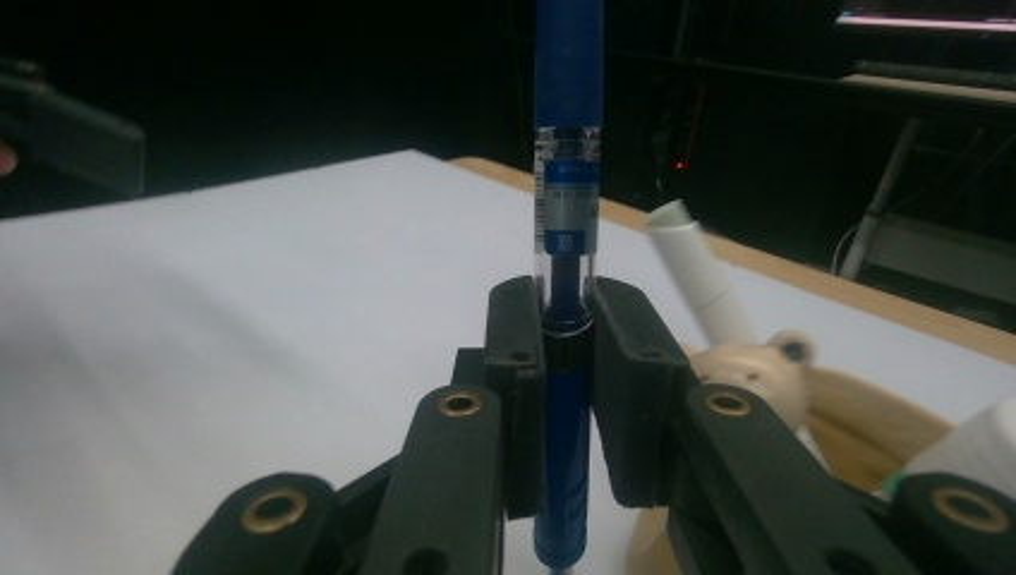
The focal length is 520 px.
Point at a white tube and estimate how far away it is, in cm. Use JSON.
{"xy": [696, 269], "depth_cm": 13.8}
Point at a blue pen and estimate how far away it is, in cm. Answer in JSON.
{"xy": [559, 281], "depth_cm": 8.5}
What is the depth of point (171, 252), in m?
0.357
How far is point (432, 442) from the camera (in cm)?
5.7
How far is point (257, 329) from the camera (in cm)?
28.8
